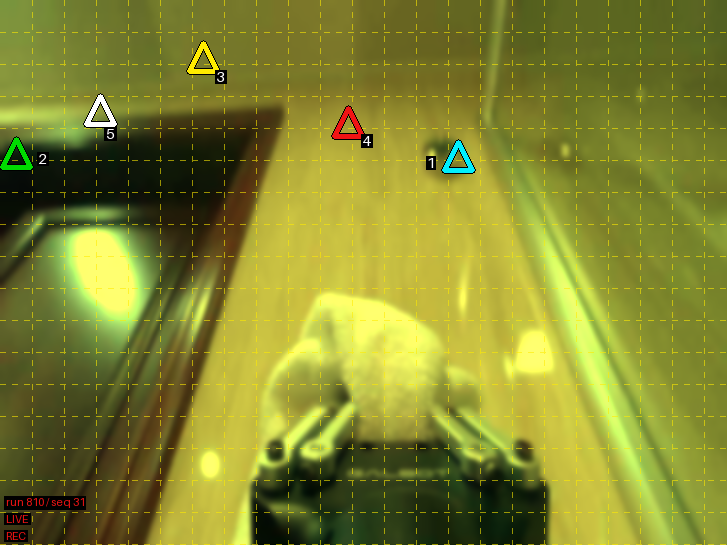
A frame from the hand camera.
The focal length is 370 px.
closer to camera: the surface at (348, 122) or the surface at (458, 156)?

The surface at (458, 156).

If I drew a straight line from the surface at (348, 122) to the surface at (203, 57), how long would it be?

0.555 metres.

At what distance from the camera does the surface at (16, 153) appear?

1.005 metres.

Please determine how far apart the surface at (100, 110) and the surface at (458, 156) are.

1.107 metres.

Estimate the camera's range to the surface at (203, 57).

1.191 metres.

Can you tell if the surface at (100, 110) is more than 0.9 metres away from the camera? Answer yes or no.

Yes.

